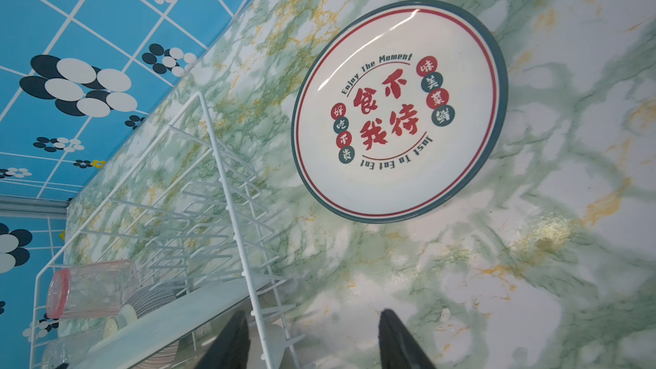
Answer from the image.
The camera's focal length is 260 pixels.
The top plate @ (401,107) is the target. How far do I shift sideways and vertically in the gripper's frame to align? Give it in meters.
The alignment correction needed for the top plate @ (401,107) in the gripper frame is 0.087 m to the right and 0.029 m up.
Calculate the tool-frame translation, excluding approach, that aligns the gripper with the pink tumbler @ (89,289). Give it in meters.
Aligning the claw with the pink tumbler @ (89,289) in the tool frame takes 0.323 m to the left and 0.224 m down.
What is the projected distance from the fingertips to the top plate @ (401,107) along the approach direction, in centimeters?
Moving straight along its axis, the tool tip reaches the level of the top plate @ (401,107) after 18.5 cm.
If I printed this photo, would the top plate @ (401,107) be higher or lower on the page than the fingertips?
The top plate @ (401,107) is higher in the photo.
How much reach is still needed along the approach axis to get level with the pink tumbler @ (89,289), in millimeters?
The along-axis distance from the fingertips to the pink tumbler @ (89,289) works out to 210 mm.
